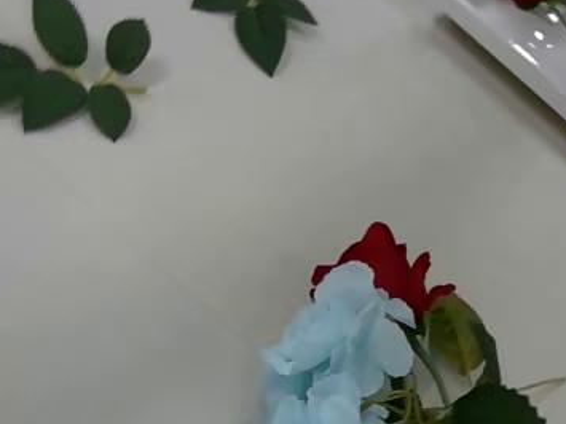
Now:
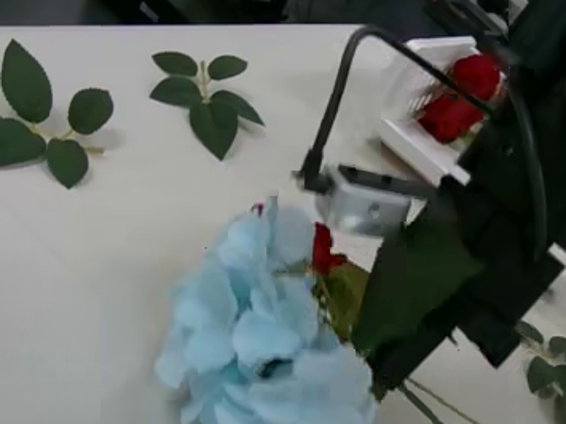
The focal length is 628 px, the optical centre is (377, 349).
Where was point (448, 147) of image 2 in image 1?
[531, 14]
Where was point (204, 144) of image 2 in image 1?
[252, 58]
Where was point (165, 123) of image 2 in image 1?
[208, 37]
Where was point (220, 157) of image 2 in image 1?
[270, 72]
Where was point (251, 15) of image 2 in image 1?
out of view
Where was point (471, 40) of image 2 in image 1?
out of view
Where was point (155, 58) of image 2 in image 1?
out of view
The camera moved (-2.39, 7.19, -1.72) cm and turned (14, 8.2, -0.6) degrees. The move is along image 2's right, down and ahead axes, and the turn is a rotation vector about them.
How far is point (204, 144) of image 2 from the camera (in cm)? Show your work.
Same point in image 1: (252, 58)
Lens distortion: small
Without the rotation = (252, 58) rotated by (-14, -8.2, 0.6) degrees = (171, 220)
Shift in y = 220 - 144 = 76 px
Pixels from centre = 220 - 349 = -129 px
Depth = (focal length * move down - pixels from centre * move ahead) / shift = (628 * 7.19 - (-129) * (-1.72)) / 76 = (4515.32 - 221.88) / 76 = 4293.44 / 76 = 56.5 cm
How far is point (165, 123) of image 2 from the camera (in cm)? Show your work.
Same point in image 1: (208, 37)
Lens distortion: small
Without the rotation = (208, 37) rotated by (-14, -8.2, 0.6) degrees = (129, 199)
Shift in y = 199 - 123 = 76 px
Pixels from centre = 199 - 349 = -150 px
Depth = (focal length * move down - pixels from centre * move ahead) / shift = (628 * 7.19 - (-150) * (-1.72)) / 76 = (4515.32 - 258) / 76 = 4257.32 / 76 = 56.0 cm
